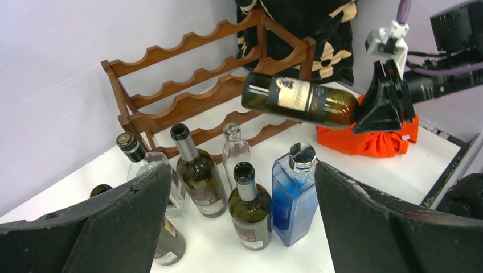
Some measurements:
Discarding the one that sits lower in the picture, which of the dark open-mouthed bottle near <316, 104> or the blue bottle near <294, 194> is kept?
the dark open-mouthed bottle

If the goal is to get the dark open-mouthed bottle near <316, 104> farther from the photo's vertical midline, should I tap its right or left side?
left

